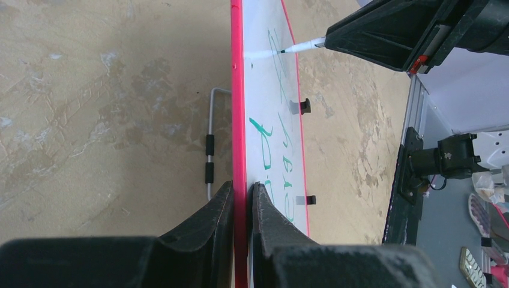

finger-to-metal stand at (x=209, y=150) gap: 7 inches
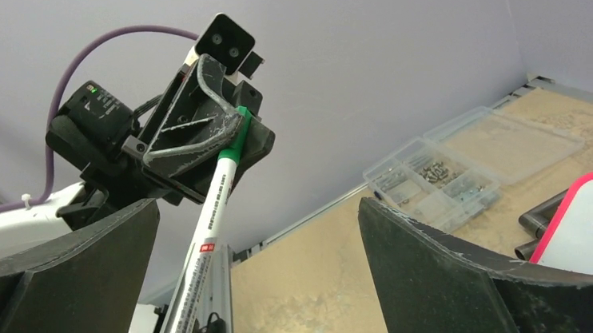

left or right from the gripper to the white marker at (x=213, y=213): Left
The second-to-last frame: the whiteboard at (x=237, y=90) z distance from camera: 5 inches
